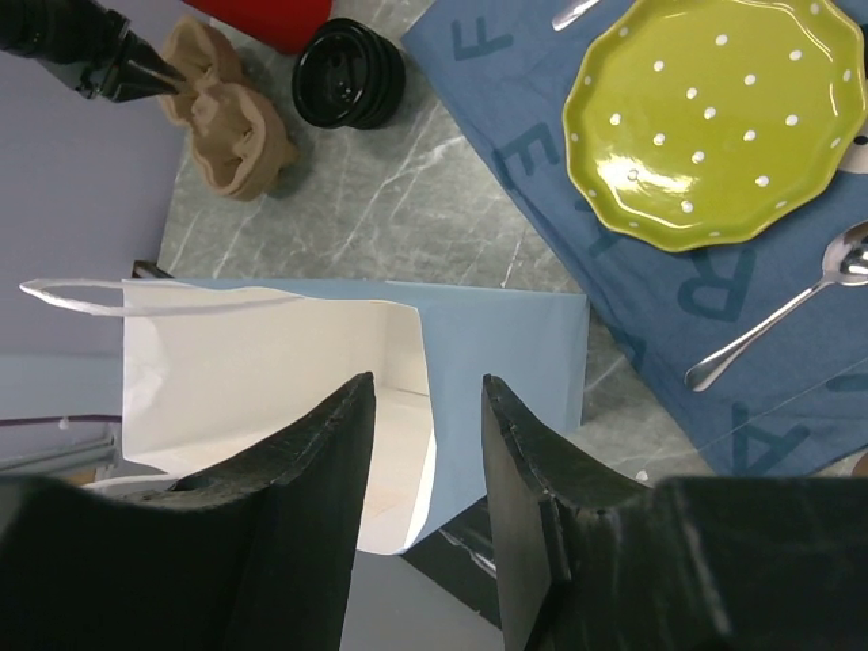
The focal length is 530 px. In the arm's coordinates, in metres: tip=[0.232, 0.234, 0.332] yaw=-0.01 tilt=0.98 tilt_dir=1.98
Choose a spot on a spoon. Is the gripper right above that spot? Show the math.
Spoon: at (845, 261)
Where the gripper would land: (648, 340)
Error right in the image ~ 0.125 m
Error up in the image ~ 0.056 m
Image right, in the arm's axes = (cos(yaw), sin(yaw)) = (cos(-0.01), sin(-0.01)) = (1.000, -0.010)
Image up, in the arm's axes = (-sin(yaw), cos(yaw)) = (0.010, 1.000)
Move = error right * image right + error up * image up = 0.125 * (1.000, -0.010) + 0.056 * (0.010, 1.000) = (0.126, 0.055) m
New position = tip + move = (0.232, 0.234) + (0.126, 0.055) = (0.358, 0.289) m
Length of the move = sqrt(0.126**2 + 0.055**2) = 0.137 m
Lined up (within 0.02 m)? 0.137 >= 0.02, so no
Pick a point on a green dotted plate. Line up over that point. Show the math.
Green dotted plate: at (715, 114)
Where the gripper would land: (648, 340)
Error right in the image ~ 0.047 m
Error up in the image ~ 0.166 m
Image right, in the arm's axes = (cos(yaw), sin(yaw)) = (cos(-0.01), sin(-0.01)) = (1.000, -0.010)
Image up, in the arm's axes = (-sin(yaw), cos(yaw)) = (0.010, 1.000)
Move = error right * image right + error up * image up = 0.047 * (1.000, -0.010) + 0.166 * (0.010, 1.000) = (0.049, 0.166) m
New position = tip + move = (0.232, 0.234) + (0.049, 0.166) = (0.281, 0.400) m
Length of the move = sqrt(0.049**2 + 0.166**2) = 0.173 m
Lined up already (within 0.02 m)? 0.173 >= 0.02, so no
